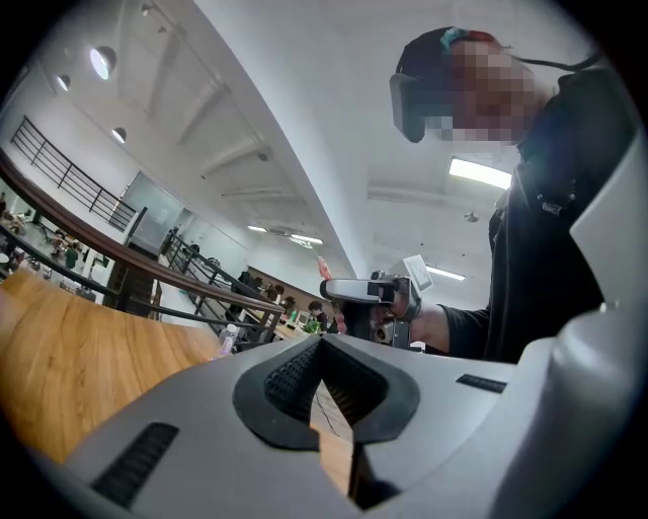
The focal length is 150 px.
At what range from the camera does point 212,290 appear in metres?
0.768

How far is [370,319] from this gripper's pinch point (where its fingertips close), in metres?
0.123

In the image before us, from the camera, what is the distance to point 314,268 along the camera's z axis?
494.7 centimetres

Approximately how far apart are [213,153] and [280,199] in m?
2.223

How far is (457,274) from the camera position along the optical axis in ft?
8.179

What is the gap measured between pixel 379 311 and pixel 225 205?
6.379 m

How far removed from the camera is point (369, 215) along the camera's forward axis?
287.6 centimetres

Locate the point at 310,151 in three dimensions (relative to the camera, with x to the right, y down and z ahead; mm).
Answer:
(-91, -888, 1099)

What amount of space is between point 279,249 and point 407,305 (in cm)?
565.3

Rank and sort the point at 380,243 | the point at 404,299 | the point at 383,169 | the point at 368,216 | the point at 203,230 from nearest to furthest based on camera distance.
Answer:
the point at 404,299
the point at 383,169
the point at 368,216
the point at 380,243
the point at 203,230

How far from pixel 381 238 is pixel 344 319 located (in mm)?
3577

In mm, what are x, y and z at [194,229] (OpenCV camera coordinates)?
(-4472, -1085, 4477)

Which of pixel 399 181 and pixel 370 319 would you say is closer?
pixel 370 319

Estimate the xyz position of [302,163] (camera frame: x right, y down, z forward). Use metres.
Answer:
(-0.146, -0.732, 1.047)

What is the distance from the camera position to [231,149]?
274.2 cm

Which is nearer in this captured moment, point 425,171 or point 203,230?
point 425,171

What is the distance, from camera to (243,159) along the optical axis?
2.925 m

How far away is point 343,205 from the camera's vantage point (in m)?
1.853

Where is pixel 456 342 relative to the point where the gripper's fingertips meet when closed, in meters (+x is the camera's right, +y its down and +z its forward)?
(0.217, 0.084, 0.080)

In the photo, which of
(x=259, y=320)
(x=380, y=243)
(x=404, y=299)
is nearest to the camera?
(x=404, y=299)

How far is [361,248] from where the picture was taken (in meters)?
2.987

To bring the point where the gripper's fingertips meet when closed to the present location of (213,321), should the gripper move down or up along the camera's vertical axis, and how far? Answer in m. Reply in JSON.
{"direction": "down", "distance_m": 0.334}

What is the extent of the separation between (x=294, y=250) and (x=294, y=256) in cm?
23.3

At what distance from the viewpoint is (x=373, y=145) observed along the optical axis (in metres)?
1.763

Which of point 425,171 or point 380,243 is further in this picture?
point 380,243

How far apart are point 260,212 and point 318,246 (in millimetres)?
2326

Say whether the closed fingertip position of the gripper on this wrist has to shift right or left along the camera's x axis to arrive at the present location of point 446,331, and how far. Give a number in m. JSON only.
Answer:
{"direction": "right", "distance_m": 0.201}
